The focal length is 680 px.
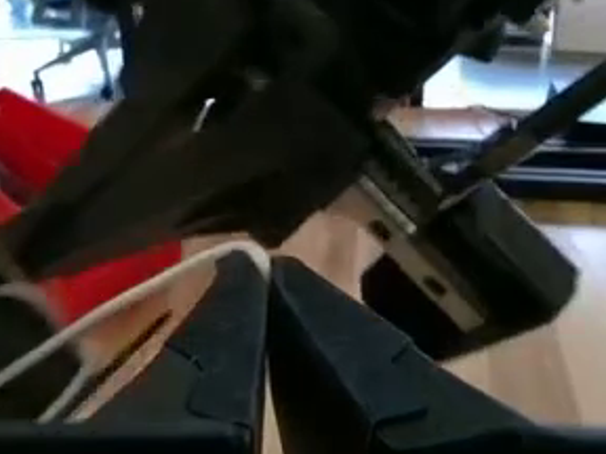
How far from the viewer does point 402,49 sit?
7.23 inches

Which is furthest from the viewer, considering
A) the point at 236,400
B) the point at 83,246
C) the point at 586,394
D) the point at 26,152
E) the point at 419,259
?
the point at 26,152

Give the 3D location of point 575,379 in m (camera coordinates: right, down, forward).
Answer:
(0.164, 0.093, 0.459)

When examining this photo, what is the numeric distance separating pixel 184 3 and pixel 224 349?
12.1cm

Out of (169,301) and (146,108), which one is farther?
(169,301)

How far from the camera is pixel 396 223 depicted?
0.632ft

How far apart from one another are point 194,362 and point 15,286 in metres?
0.092

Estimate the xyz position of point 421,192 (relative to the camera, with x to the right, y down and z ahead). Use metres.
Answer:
(0.030, -0.009, 0.189)

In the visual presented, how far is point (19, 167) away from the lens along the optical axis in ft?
1.923

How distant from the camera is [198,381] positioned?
66mm

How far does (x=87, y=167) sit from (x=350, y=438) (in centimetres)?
11.1

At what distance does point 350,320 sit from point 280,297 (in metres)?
0.011

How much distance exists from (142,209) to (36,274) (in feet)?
0.093

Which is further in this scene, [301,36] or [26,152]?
[26,152]

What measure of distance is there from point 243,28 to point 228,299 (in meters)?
0.101

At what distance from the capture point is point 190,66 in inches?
6.65

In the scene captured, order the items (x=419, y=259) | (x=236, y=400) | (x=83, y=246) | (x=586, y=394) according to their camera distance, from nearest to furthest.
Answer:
(x=236, y=400), (x=83, y=246), (x=419, y=259), (x=586, y=394)

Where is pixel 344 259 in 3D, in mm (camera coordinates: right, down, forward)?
(29, 26, 560)

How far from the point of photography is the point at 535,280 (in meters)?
0.174

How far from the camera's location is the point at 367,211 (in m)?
0.196

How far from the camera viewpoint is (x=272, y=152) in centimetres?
16.9

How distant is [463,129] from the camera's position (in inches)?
30.77

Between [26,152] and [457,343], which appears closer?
[457,343]
